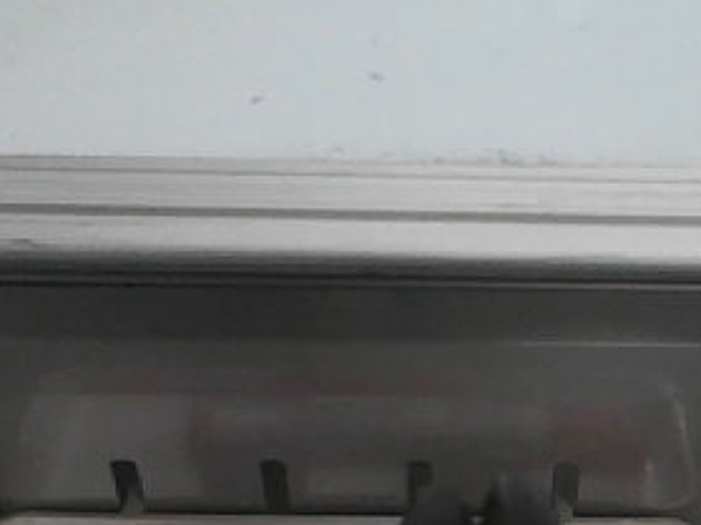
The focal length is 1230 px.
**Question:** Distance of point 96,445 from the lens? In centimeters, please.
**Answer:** Roughly 35.1 cm.

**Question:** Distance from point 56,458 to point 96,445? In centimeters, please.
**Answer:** Best guess: 1.4 cm.

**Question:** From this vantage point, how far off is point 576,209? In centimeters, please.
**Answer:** 22.2 cm, roughly.

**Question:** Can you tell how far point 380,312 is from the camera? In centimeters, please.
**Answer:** About 27.9 cm from the camera.

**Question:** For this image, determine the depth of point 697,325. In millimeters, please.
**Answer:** Somewhere near 274 mm.

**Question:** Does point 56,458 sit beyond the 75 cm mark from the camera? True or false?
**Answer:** False.

